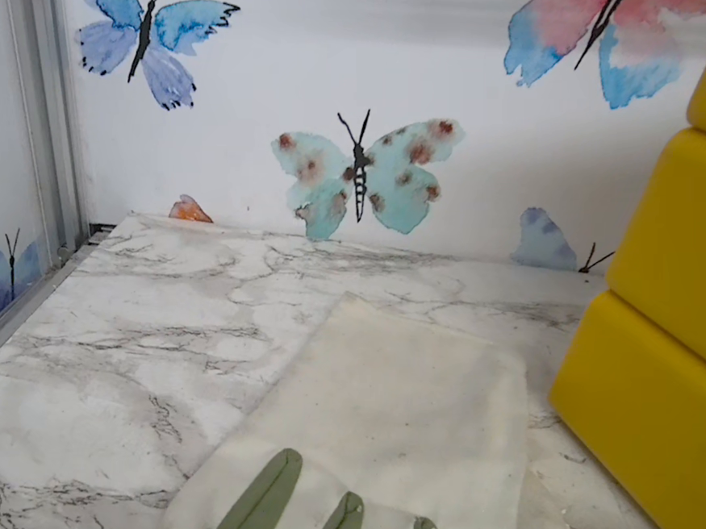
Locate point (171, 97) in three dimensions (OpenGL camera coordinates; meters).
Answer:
(-0.160, 0.136, -0.479)

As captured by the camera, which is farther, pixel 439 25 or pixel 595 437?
pixel 439 25

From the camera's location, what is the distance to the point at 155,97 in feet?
1.57

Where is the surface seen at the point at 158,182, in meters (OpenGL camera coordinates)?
(-0.185, 0.074, -0.508)

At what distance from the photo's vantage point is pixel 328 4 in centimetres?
45.4

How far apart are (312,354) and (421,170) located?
0.21m

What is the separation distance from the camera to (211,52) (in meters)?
0.47

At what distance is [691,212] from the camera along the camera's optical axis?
0.877 ft

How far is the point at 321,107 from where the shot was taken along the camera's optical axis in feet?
1.59

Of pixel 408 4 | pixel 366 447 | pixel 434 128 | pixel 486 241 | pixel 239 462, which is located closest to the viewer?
pixel 239 462

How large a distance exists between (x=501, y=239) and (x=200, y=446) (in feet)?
1.11

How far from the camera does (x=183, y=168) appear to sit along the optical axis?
50.4 cm

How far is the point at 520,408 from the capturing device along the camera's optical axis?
1.066ft

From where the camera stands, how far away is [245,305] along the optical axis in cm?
40.1

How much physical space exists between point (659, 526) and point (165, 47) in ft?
1.47

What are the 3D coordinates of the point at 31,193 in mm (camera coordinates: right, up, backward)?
(-291, 64, -457)

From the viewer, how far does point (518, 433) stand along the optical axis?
1.000 feet

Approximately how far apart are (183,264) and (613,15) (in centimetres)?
34.1

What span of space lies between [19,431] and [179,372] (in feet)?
0.33

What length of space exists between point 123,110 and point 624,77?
0.39m

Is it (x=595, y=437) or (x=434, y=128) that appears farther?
(x=434, y=128)

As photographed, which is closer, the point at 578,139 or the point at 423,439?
the point at 423,439

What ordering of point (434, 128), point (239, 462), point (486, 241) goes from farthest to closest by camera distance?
point (486, 241) > point (434, 128) > point (239, 462)
